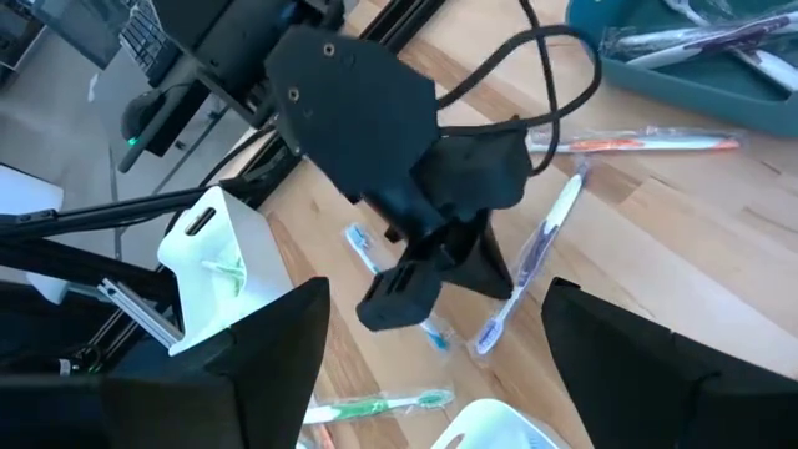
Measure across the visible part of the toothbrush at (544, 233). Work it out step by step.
True size ~ 19.0 cm
Edges: (480, 355), (580, 165)
Size in pixels = sqrt((580 - 480)**2 + (355 - 165)**2) = 215 px
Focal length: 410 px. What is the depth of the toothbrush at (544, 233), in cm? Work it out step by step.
Depth = focal length * true size / size in pixels = 410 * 19.0 / 215 = 36.2 cm
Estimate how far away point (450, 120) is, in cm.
46.6
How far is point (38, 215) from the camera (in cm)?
48.0
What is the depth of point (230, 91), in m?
0.223
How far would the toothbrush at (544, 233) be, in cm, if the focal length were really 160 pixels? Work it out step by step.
Depth = focal length * true size / size in pixels = 160 * 19.0 / 215 = 14.1 cm
